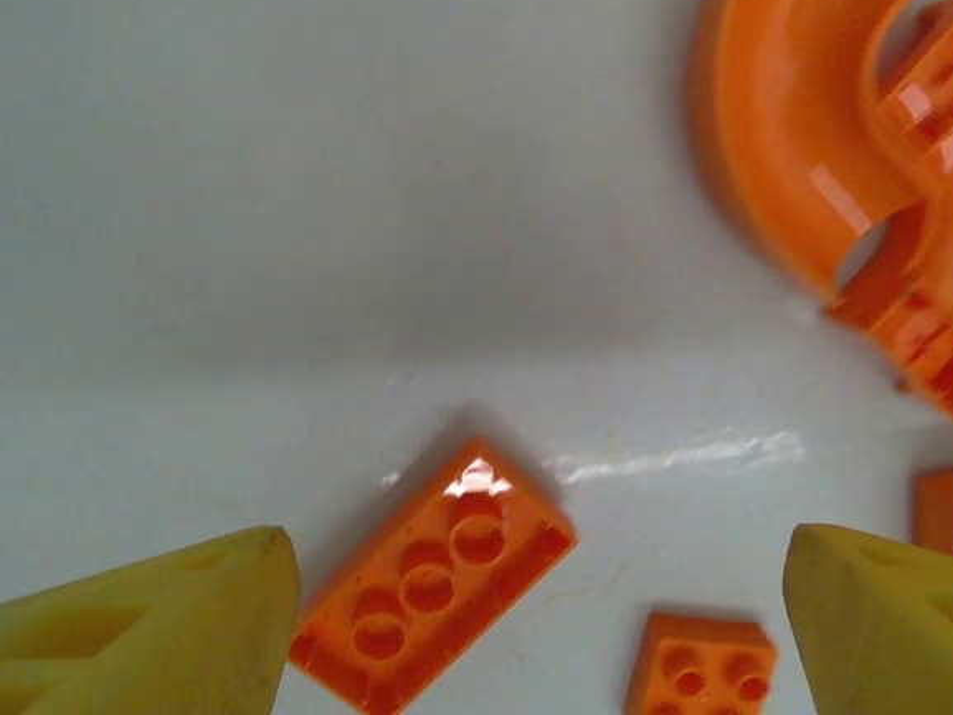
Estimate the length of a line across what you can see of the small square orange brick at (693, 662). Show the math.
True size ≈ 3.4 cm
Opposite edges: (635, 662), (775, 662)
Size in pixels = 775 - 635 = 140 px
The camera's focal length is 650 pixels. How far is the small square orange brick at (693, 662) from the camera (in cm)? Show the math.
Depth = focal length · true size / size in pixels = 650 · 3.4 / 140 = 15.8 cm
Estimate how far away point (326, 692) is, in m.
0.157
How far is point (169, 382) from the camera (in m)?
0.138
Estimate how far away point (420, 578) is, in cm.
14.2
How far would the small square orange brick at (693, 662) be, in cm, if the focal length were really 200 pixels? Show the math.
Depth = focal length · true size / size in pixels = 200 · 3.4 / 140 = 4.9 cm
